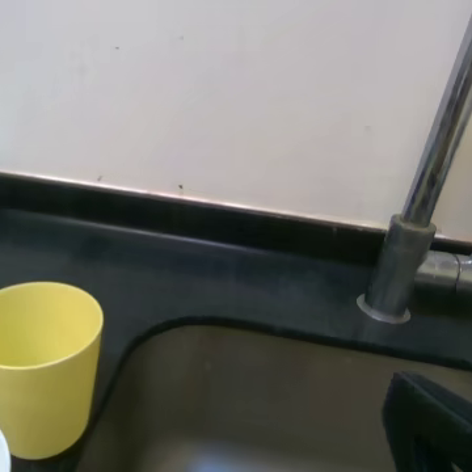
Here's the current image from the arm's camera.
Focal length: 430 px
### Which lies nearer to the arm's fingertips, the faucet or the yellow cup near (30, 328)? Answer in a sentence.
The yellow cup sits closer.

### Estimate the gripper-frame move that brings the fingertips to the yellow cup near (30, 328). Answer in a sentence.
Go 9.9 cm to the left, 10.5 cm down and 13.8 cm forward.

